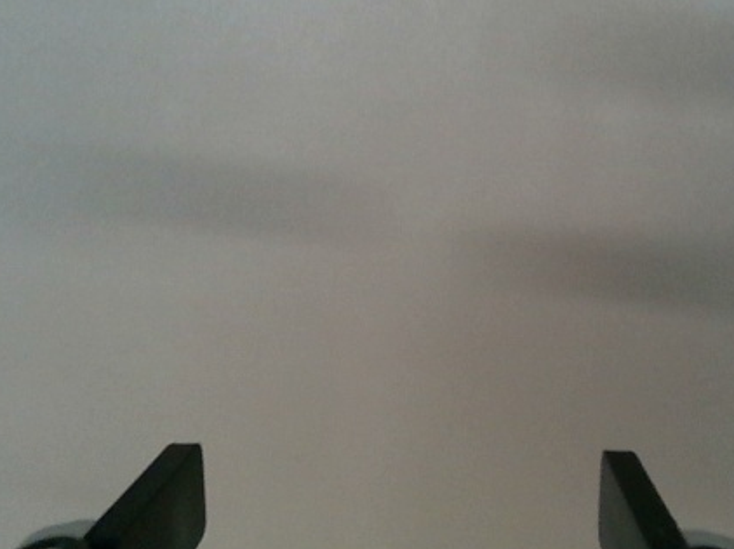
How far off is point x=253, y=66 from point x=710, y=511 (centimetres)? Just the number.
34.5
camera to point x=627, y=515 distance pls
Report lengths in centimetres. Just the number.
12.4
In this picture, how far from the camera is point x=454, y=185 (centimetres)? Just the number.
32.3
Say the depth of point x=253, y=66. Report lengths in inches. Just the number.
12.6
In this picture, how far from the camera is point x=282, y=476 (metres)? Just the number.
0.424
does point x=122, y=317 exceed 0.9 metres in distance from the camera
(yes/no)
No.
